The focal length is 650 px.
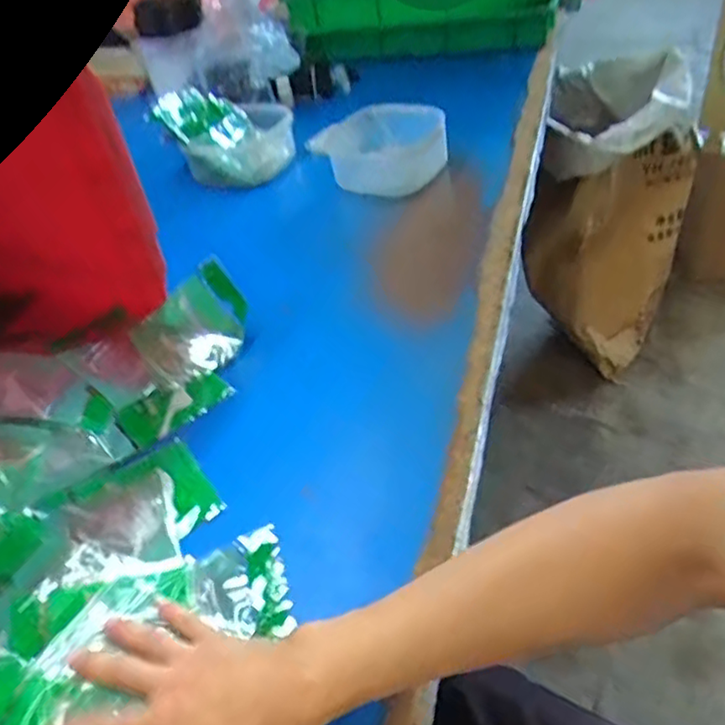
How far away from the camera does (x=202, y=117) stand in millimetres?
1088

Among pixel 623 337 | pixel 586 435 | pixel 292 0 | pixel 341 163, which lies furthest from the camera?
pixel 623 337

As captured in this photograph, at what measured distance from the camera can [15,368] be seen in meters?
0.653

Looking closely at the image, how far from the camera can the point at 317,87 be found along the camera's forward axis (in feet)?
4.404

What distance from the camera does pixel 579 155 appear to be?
1593 mm

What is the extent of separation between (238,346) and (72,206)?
0.776 ft

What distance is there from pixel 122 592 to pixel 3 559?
0.108 m

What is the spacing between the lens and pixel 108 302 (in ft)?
2.565

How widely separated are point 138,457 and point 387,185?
59.3cm

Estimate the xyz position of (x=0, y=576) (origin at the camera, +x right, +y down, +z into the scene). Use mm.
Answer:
(-284, 168, 509)

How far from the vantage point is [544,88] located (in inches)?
59.87

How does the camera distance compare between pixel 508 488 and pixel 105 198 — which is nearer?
pixel 105 198

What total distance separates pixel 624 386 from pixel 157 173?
4.078ft

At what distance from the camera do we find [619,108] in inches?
80.85

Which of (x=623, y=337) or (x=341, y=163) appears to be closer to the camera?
(x=341, y=163)

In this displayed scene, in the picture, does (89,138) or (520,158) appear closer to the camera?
(89,138)

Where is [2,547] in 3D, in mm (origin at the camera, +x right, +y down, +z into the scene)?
(-290, 149, 525)

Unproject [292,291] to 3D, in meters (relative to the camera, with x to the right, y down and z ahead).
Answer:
(-0.087, -0.088, 0.811)

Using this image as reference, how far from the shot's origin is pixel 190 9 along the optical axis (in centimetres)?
138.6

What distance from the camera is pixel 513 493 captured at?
1455 mm

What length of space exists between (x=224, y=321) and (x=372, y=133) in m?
0.507

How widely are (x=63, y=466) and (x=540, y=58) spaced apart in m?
1.307

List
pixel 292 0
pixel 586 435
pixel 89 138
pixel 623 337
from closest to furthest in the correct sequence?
pixel 89 138, pixel 292 0, pixel 586 435, pixel 623 337
